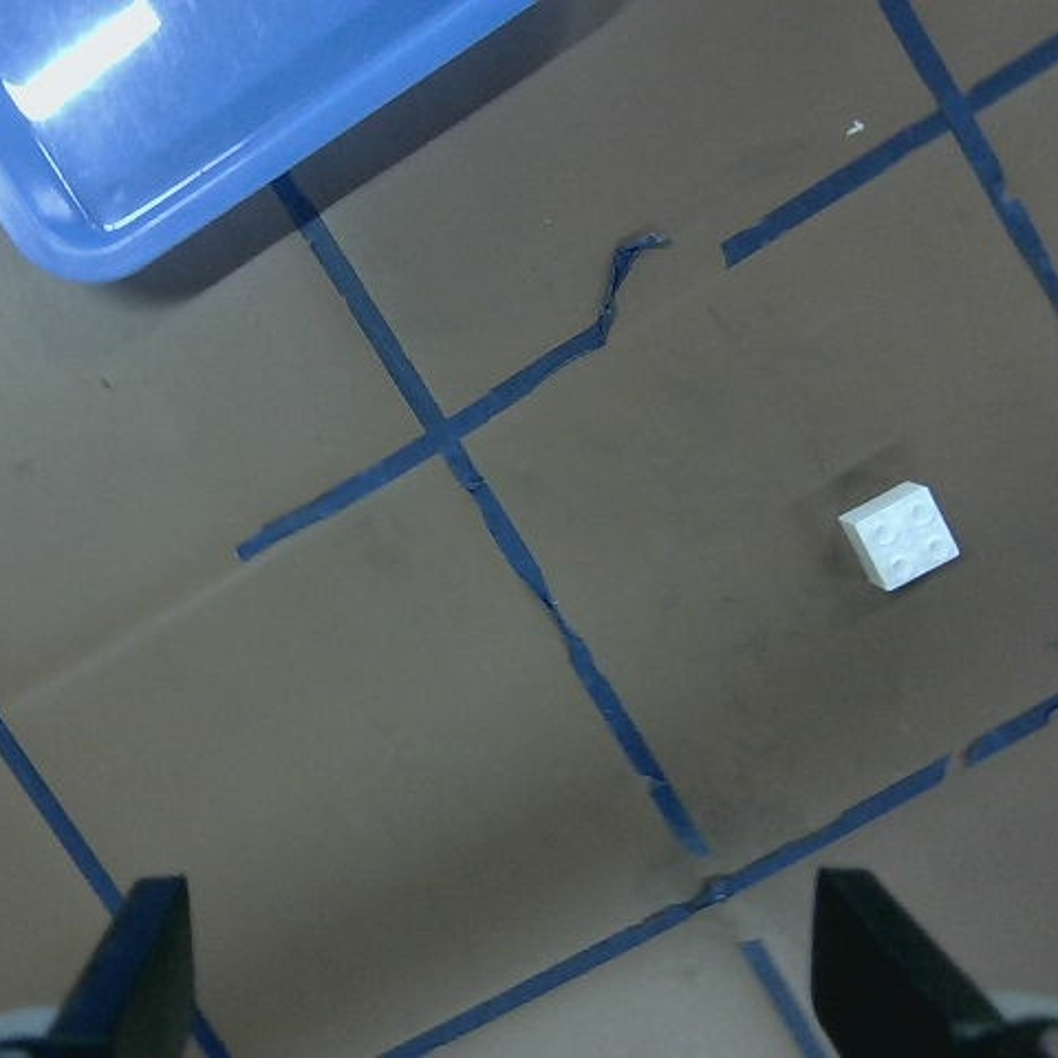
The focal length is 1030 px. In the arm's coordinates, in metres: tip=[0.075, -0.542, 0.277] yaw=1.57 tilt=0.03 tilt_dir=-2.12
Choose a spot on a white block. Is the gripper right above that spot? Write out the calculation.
White block: at (898, 534)
Spot straight below the gripper: (468, 601)
Offset right in the picture ~ 0.171 m
Offset up in the picture ~ 0.028 m
Picture right, in the arm's axes = (cos(yaw), sin(yaw)) = (cos(1.57), sin(1.57)) = (0.001, 1.000)
Picture up, in the arm's axes = (-sin(yaw), cos(yaw)) = (-1.000, 0.001)
Move = offset right * picture right + offset up * picture up = 0.171 * (0.001, 1.000) + 0.028 * (-1.000, 0.001) = (-0.028, 0.171) m
Target = tip + move = (0.075, -0.542) + (-0.028, 0.171) = (0.047, -0.371) m
Distance to move = sqrt((-0.028)**2 + 0.171**2) = 0.173 m
Lined up (within 0.02 m)? 0.173 >= 0.02, so no
